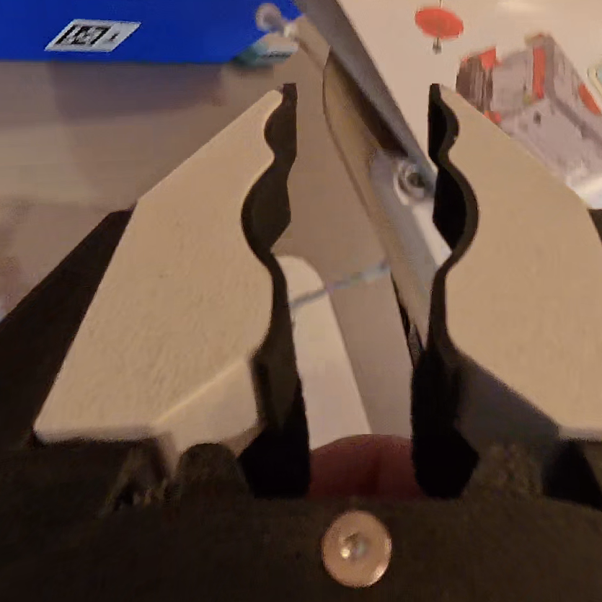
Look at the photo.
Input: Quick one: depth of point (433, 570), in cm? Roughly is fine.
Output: Close to 5 centimeters.
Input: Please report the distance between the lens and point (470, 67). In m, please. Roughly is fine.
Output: Approximately 0.19 meters.
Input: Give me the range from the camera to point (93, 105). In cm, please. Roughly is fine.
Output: It's about 33 centimeters away.
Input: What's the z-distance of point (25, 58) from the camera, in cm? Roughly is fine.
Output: Somewhere near 30 centimeters.
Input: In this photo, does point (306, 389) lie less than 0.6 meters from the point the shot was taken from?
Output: yes
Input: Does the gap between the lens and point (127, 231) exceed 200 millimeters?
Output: no
